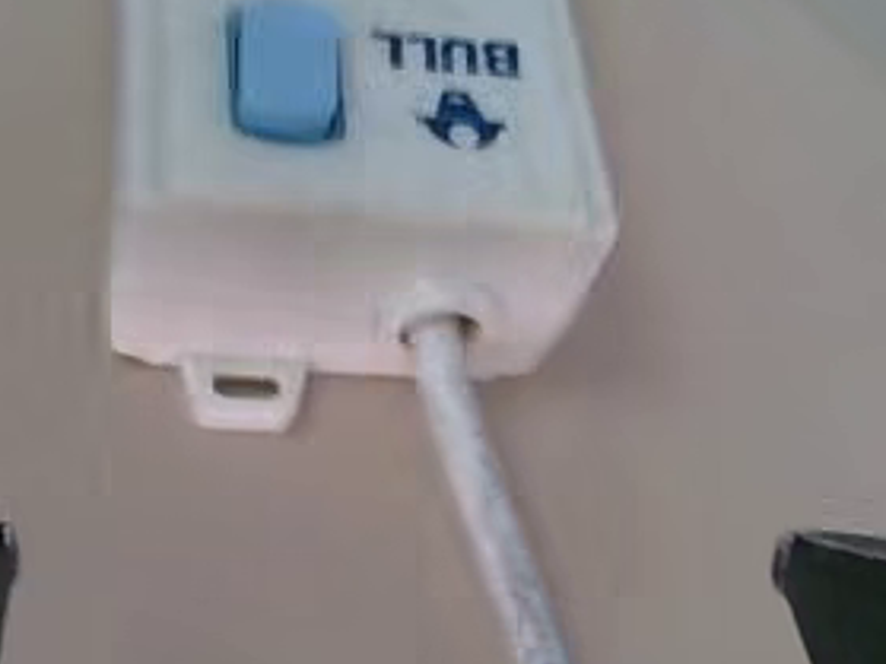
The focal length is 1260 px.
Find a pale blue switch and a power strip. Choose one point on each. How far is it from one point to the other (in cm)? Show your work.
Pale blue switch: pixel (284, 39), depth: about 15.3 cm
Power strip: pixel (360, 157), depth: about 15.1 cm
Gap across the image: about 1.8 cm
Depth gap = 15.3 - 15.1 = 0.2 cm
Straight-line distance = sqrt(gap across the image^2 + depth gap^2) = sqrt(1.8^2 + 0.2^2) = 1.8 cm
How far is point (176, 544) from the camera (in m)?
0.16
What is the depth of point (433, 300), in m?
0.16
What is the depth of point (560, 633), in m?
0.16
